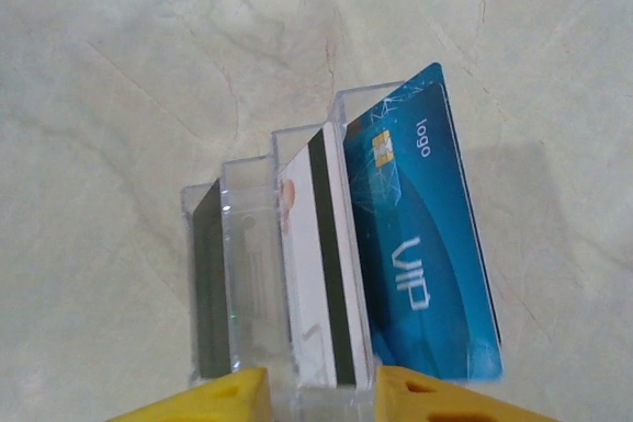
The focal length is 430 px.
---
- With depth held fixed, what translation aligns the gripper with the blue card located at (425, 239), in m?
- Roughly 0.031 m to the right and 0.014 m up.
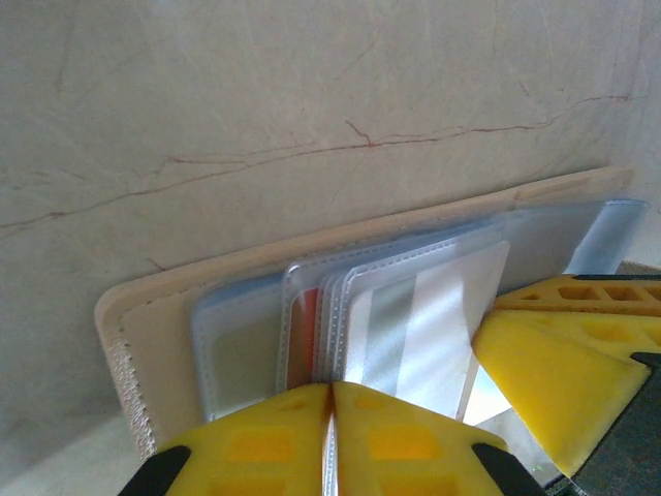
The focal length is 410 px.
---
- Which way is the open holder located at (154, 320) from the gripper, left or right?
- Left, judging by the image.
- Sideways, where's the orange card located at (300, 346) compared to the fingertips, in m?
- Around 0.006 m to the left.
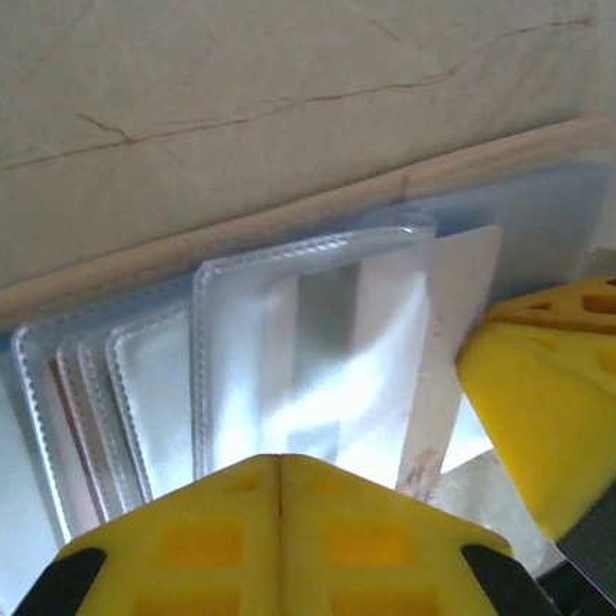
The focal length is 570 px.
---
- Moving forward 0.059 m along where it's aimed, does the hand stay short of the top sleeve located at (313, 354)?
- nope
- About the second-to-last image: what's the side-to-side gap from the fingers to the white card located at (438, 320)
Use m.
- Roughly 0.029 m to the right.
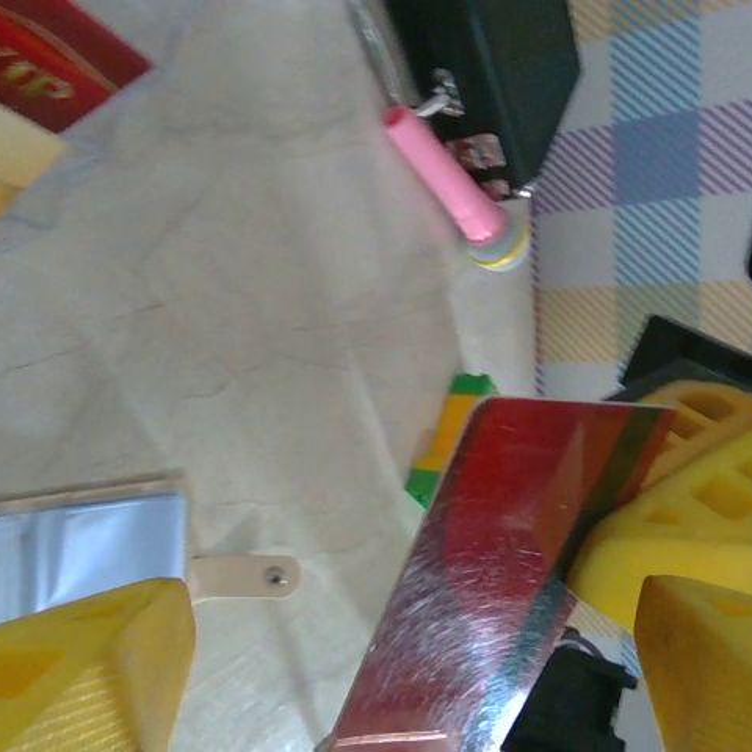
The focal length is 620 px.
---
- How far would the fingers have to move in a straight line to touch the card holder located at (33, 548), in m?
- About 0.194 m from the card holder located at (33, 548).
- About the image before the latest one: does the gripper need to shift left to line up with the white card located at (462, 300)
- nope
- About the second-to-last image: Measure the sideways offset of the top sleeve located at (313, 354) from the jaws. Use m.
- Roughly 0.007 m to the right.
